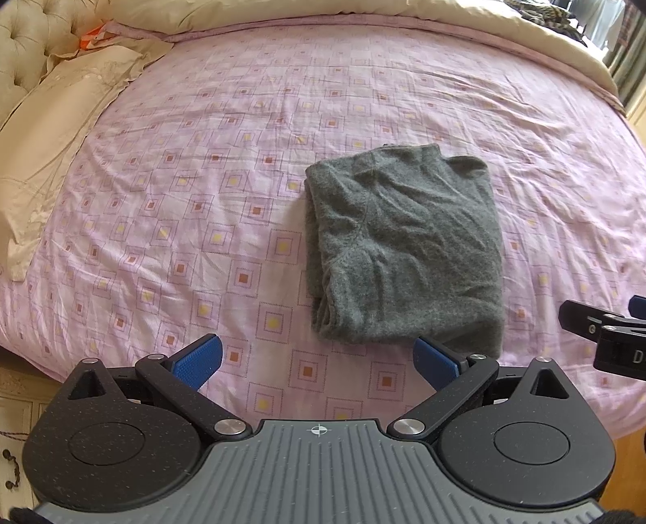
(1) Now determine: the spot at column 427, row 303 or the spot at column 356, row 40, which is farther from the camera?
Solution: spot at column 356, row 40
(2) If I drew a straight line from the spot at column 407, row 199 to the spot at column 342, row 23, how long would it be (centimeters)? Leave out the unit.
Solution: 64.0
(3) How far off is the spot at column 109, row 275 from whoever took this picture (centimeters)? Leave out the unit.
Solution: 33.4
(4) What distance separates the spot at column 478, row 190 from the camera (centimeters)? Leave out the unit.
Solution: 33.6
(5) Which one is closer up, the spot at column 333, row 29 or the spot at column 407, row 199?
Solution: spot at column 407, row 199
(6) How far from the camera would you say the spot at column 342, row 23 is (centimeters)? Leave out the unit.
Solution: 62.1
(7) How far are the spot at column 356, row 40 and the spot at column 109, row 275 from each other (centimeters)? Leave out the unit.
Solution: 69.1
